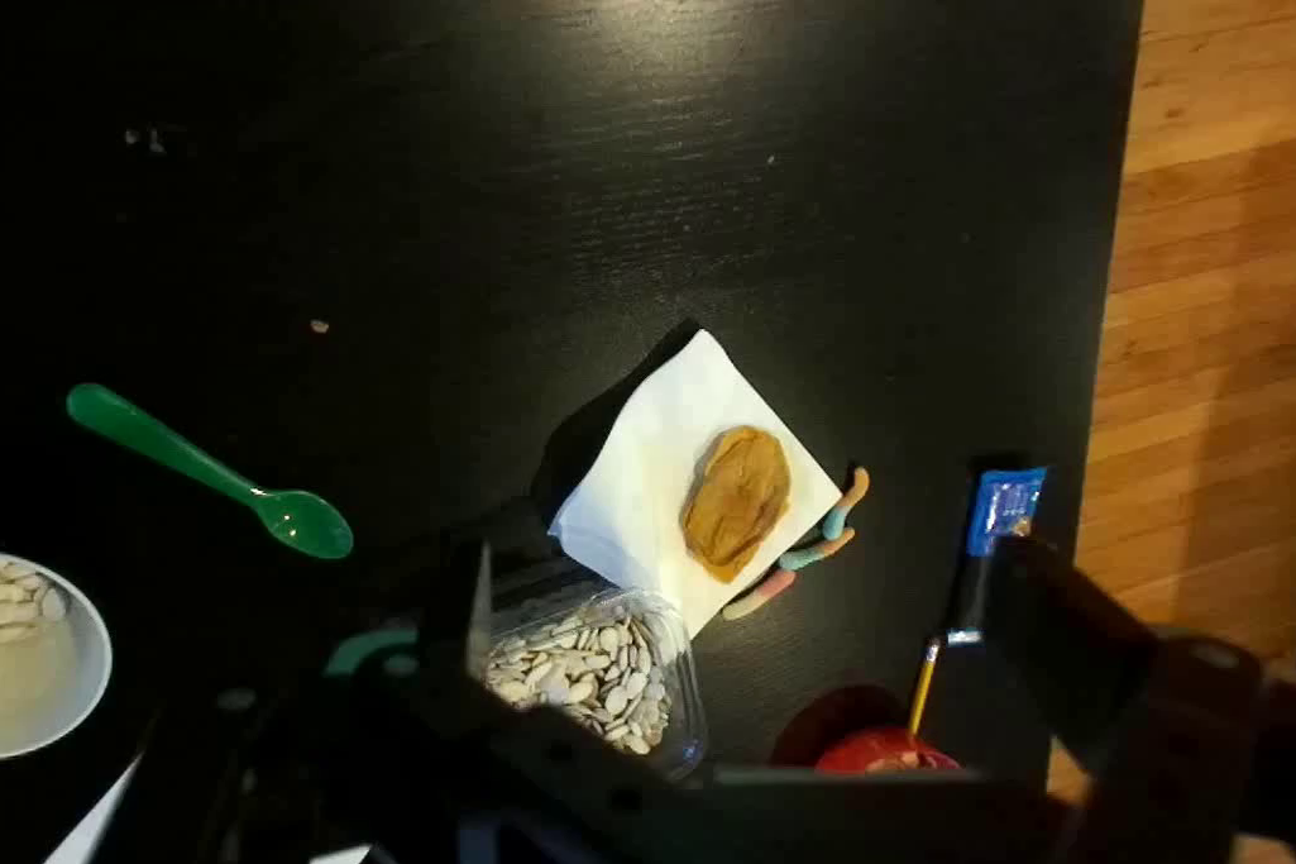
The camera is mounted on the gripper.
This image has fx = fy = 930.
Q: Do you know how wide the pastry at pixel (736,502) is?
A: Around 6.2 cm.
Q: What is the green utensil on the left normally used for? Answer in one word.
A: Eating
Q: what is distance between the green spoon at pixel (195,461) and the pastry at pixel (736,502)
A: Around 31.3 cm.
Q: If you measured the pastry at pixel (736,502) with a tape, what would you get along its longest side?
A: Around 8.9 cm.
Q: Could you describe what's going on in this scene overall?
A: A dark tabletop holds a brown food item on a white napkin, with colorful gummy-worm-like candies beside it and a clear container of pale seeds in front. A green utensil and a white bowl are off to the left, while a small blue packet and something red are on the right. Dark gripper parts cover the bottom of the view, and a wooden floor shows along the right side.
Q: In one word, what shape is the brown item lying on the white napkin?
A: Oval
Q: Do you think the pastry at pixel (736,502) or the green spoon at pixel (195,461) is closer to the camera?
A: The green spoon.
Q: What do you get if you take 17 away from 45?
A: Taking 17 away from 45 leaves 28.
